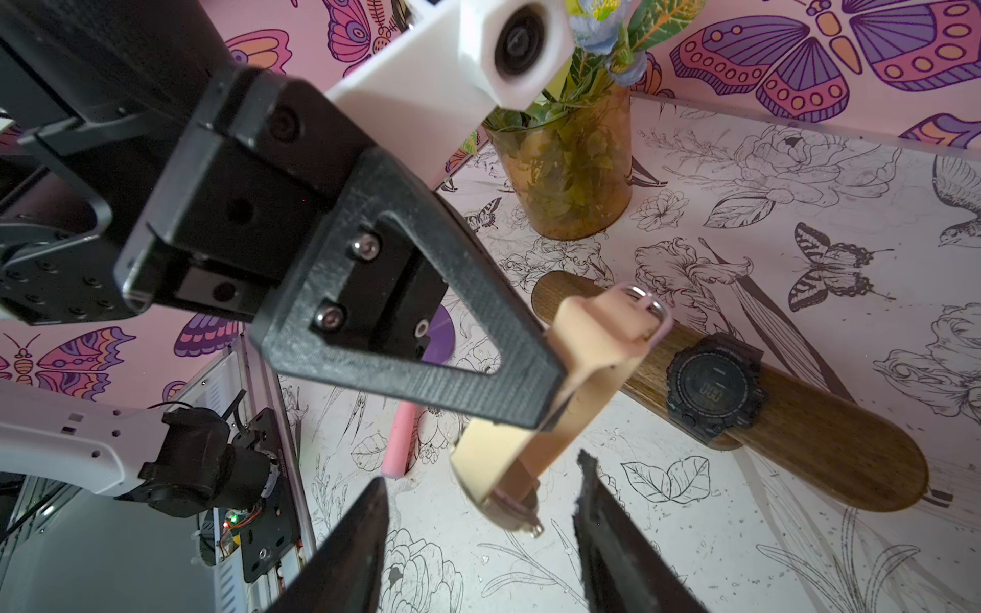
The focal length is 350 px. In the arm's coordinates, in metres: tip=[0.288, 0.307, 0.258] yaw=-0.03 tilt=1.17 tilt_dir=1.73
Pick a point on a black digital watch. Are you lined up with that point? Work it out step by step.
Black digital watch: at (714, 389)
Going straight down, the gripper lands at: (483, 497)
Offset right in the picture ~ 0.095 m
Offset up in the picture ~ 0.076 m
Picture right, in the arm's axes = (cos(yaw), sin(yaw)) = (cos(-0.03), sin(-0.03)) = (1.000, -0.030)
Picture up, in the arm's axes = (-sin(yaw), cos(yaw)) = (0.030, 1.000)
Move = offset right * picture right + offset up * picture up = 0.095 * (1.000, -0.030) + 0.076 * (0.030, 1.000) = (0.097, 0.073) m
New position = tip + move = (0.288, 0.307) + (0.097, 0.073) = (0.385, 0.380) m
Length of the move = sqrt(0.097**2 + 0.073**2) = 0.121 m
Lined up (within 0.02 m)? 0.121 >= 0.02, so no
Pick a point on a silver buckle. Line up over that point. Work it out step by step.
Silver buckle: at (655, 305)
Going straight down, the gripper lands at: (483, 497)
Offset right in the picture ~ 0.056 m
Offset up in the picture ~ 0.039 m
Picture right, in the arm's axes = (cos(yaw), sin(yaw)) = (cos(-0.03), sin(-0.03)) = (1.000, -0.030)
Picture up, in the arm's axes = (-sin(yaw), cos(yaw)) = (0.030, 1.000)
Move = offset right * picture right + offset up * picture up = 0.056 * (1.000, -0.030) + 0.039 * (0.030, 1.000) = (0.057, 0.037) m
New position = tip + move = (0.288, 0.307) + (0.057, 0.037) = (0.345, 0.344) m
Length of the move = sqrt(0.057**2 + 0.037**2) = 0.068 m
Lined up before moving (within 0.02 m)? 0.068 >= 0.02, so no
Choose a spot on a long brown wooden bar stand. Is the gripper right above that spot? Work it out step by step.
Long brown wooden bar stand: at (828, 455)
Going straight down, the gripper lands at: (483, 497)
Offset right in the picture ~ 0.139 m
Offset up in the picture ~ 0.037 m
Picture right, in the arm's axes = (cos(yaw), sin(yaw)) = (cos(-0.03), sin(-0.03)) = (1.000, -0.030)
Picture up, in the arm's axes = (-sin(yaw), cos(yaw)) = (0.030, 1.000)
Move = offset right * picture right + offset up * picture up = 0.139 * (1.000, -0.030) + 0.037 * (0.030, 1.000) = (0.140, 0.033) m
New position = tip + move = (0.288, 0.307) + (0.140, 0.033) = (0.428, 0.340) m
Length of the move = sqrt(0.140**2 + 0.033**2) = 0.144 m
Lined up (within 0.02 m)? 0.144 >= 0.02, so no
